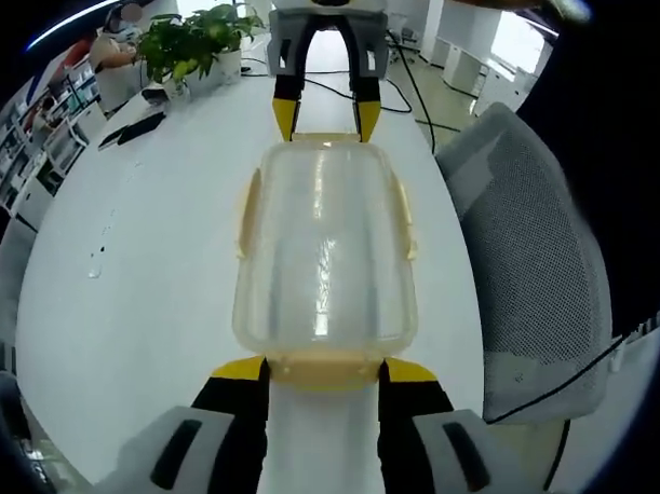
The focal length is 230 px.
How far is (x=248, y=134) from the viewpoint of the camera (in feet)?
1.217

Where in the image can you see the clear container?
(325, 251)

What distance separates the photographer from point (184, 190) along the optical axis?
30.4 cm

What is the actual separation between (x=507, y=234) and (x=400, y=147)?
0.764ft

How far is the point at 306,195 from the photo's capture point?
0.538 ft

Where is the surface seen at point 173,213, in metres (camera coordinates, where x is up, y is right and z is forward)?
(0.053, -0.235, 0.283)

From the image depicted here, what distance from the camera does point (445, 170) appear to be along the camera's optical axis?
0.362 metres

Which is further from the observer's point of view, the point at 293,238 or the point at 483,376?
the point at 483,376

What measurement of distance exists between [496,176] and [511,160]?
1.55 inches

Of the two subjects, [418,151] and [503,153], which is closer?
[503,153]

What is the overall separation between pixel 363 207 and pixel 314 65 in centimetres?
71.6

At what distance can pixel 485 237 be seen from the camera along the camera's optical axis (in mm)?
290

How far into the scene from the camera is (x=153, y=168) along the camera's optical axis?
334 mm

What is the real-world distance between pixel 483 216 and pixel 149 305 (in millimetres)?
493

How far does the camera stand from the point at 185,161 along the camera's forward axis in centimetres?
33.8

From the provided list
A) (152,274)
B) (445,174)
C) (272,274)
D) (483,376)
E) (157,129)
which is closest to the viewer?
(272,274)

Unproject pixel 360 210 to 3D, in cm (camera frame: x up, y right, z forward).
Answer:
(2.6, 2.2, 16.5)

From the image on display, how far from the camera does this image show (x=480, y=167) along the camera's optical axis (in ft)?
0.995
